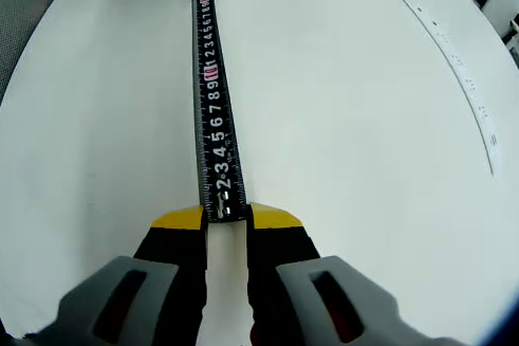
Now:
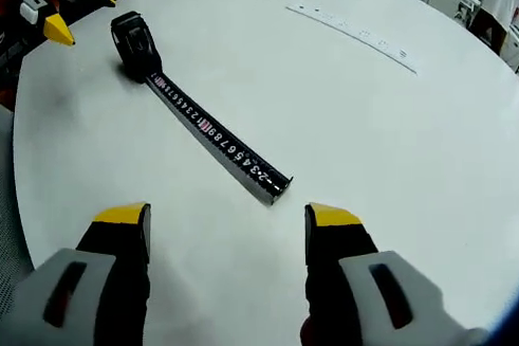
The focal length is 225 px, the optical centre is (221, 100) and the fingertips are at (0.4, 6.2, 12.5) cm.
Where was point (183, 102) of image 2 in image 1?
[209, 31]
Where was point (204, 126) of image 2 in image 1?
[210, 72]
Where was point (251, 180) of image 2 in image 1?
[205, 178]
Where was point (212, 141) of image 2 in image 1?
[204, 96]
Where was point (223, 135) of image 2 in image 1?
[220, 98]
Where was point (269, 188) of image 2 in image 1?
[217, 205]
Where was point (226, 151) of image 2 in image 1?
[208, 120]
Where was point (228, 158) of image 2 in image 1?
[203, 130]
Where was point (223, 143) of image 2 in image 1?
[213, 107]
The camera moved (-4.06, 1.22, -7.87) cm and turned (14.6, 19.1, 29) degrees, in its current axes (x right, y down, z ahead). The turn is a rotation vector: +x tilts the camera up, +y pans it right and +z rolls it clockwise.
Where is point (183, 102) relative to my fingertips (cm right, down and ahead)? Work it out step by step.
Same point in image 1: (209, 31)
Lens distortion: small
With the camera's turn undone = (209, 31) rotated by (-14.6, -19.1, -29) degrees = (114, 120)
Parallax in x = 114 - 183 = -69 px
Pixels from centre = 114 - 221 = -107 px
Depth = (focal length × move right - pixels from centre × move ahead) / parallax = (225 × (-4.06) - (-107) × (-7.87)) / (-69) = (-913.5 - 842.09) / (-69) = -1755.59 / (-69) = 25.4 cm
Right of the camera = (x - centre x) × depth / focal length = (183 - 221) × 25.4 / 225 = -4.3 cm
Down from the camera = (y - centre y) × depth / focal length = (102 - 100) × 25.4 / 225 = 0.2 cm
Offset = (right, down, depth) - fingertips = (-4.3, 0.2, 25.4) - (0.4, 6.2, 12.5) = (-4.7, -6.0, 12.9) cm
Between the fingers? no
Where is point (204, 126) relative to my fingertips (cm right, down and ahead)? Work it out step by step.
Same point in image 1: (210, 72)
Lens distortion: small
With the camera's turn undone = (210, 72) rotated by (-14.6, -19.1, -29) degrees = (135, 157)
Parallax in x = 135 - 204 = -69 px
Pixels from centre = 135 - 221 = -86 px
Depth = (focal length × move right - pixels from centre × move ahead) / parallax = (225 × (-4.06) - (-86) × (-7.87)) / (-69) = (-913.5 - 676.82) / (-69) = -1590.32 / (-69) = 23.0 cm
Right of the camera = (x - centre x) × depth / focal length = (204 - 221) × 23.0 / 225 = -1.7 cm
Down from the camera = (y - centre y) × depth / focal length = (126 - 100) × 23.0 / 225 = 2.7 cm
Offset = (right, down, depth) - fingertips = (-1.7, 2.7, 23.0) - (0.4, 6.2, 12.5) = (-2.1, -3.5, 10.5) cm
Between the fingers? no
